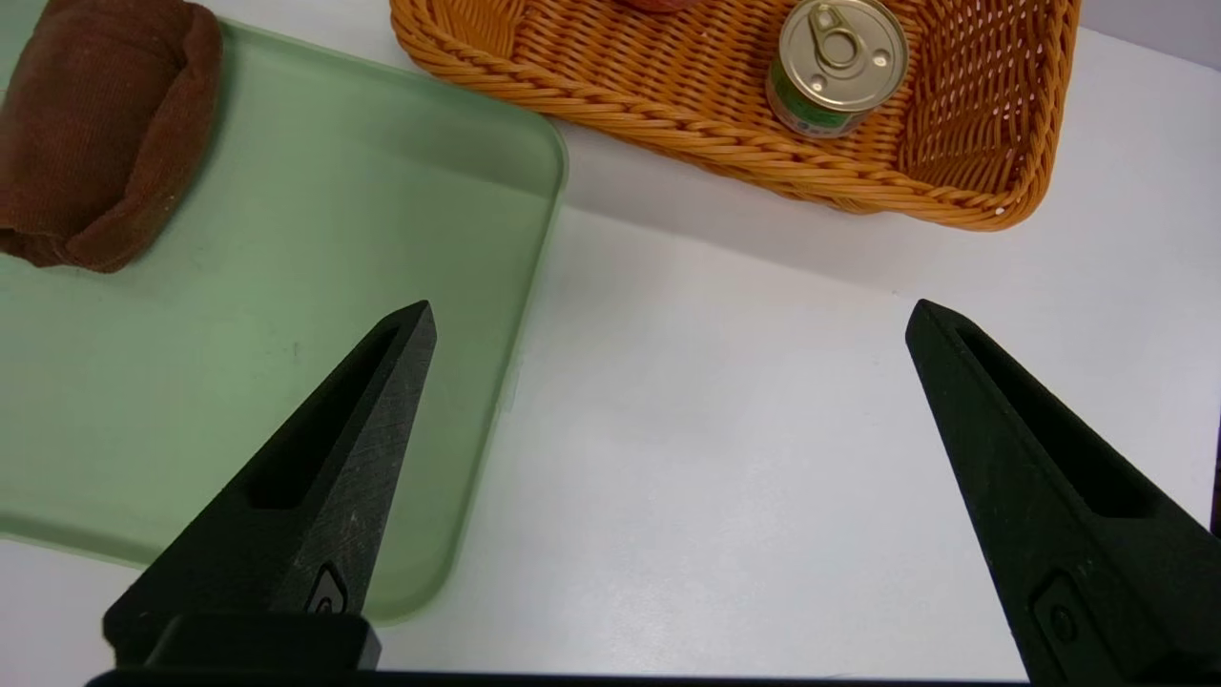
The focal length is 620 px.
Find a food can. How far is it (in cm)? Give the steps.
Position in the image: (837, 72)
Edge pixels: (770, 69), (906, 69)
Size in pixels = 906 - 770 = 136 px
Real size ≈ 6.8 cm
Depth = focal length * real size / size in pixels = 620 * 6.8 / 136 = 31.0 cm
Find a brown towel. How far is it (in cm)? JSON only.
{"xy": [108, 111], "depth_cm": 26.0}
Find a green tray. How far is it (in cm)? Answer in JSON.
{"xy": [370, 203], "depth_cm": 32.4}
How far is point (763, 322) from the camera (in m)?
0.340
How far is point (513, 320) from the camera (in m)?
0.324
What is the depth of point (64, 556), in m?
0.285
